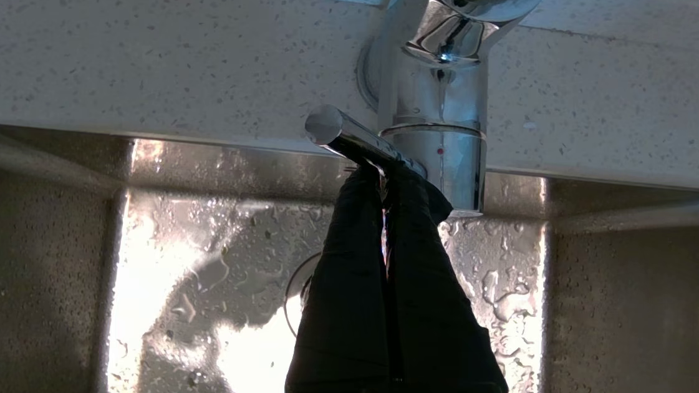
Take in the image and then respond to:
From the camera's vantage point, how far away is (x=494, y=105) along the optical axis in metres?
0.24

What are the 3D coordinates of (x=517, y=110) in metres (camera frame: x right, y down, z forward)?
(0.096, -0.050, 0.237)

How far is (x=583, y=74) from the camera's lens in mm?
244

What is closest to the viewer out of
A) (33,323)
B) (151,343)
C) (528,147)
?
(528,147)

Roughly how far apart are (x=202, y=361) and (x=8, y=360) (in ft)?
0.58

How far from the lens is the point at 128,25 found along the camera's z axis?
21.1cm

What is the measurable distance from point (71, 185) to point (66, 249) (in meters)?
0.05

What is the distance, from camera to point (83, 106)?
20.7 cm

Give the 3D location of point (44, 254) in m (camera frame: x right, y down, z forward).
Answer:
(-0.232, 0.044, 0.299)

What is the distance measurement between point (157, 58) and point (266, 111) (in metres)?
0.06

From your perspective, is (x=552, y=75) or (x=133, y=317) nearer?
(x=552, y=75)

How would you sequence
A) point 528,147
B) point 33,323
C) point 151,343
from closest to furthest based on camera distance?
point 528,147 < point 33,323 < point 151,343

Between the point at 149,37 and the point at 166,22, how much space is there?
1.2 centimetres

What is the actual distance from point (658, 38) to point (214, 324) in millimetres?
436

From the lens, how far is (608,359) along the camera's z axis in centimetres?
37.4

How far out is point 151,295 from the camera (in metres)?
0.42

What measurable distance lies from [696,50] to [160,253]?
0.47 meters

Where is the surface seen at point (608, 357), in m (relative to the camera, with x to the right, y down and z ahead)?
(0.239, 0.149, 0.374)

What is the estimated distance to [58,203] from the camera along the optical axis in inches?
12.16

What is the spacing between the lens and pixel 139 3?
8.32 inches

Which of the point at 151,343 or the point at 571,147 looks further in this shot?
the point at 151,343

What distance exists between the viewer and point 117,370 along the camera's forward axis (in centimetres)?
41.0

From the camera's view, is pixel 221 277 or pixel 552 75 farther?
pixel 221 277
